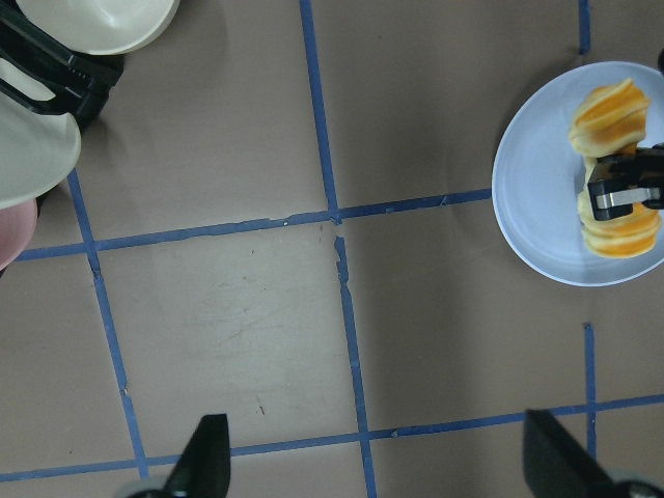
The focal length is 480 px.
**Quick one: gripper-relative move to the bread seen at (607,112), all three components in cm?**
19.5 right, 13.9 up and 22.7 forward

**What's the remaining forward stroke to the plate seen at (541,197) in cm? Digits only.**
30.8

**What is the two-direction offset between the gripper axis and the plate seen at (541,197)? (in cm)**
18.1 right and 7.4 up

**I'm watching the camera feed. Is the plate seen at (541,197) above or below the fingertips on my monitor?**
above

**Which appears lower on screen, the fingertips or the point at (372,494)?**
the point at (372,494)

